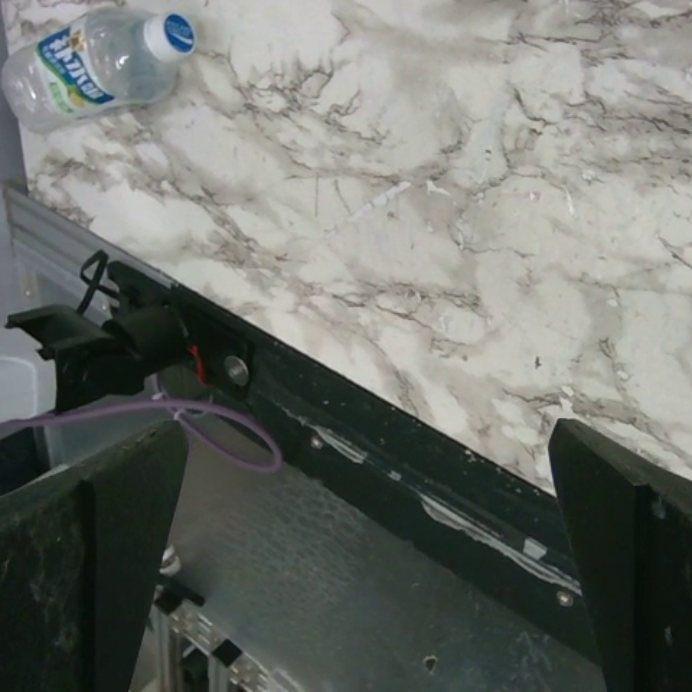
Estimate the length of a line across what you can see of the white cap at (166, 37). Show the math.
Actual size ≈ 3.4 cm
Endpoints: (143, 37), (195, 37)
Size in pixels = 195 − 143 = 52 px
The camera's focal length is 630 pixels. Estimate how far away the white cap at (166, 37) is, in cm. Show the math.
Depth = focal length × actual size / size in pixels = 630 × 3.4 / 52 = 41.2 cm
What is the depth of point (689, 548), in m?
0.08
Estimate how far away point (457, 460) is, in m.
0.48
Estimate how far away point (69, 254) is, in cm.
67.6
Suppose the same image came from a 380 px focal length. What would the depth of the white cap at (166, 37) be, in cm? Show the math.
Depth = focal length × actual size / size in pixels = 380 × 3.4 / 52 = 24.8 cm
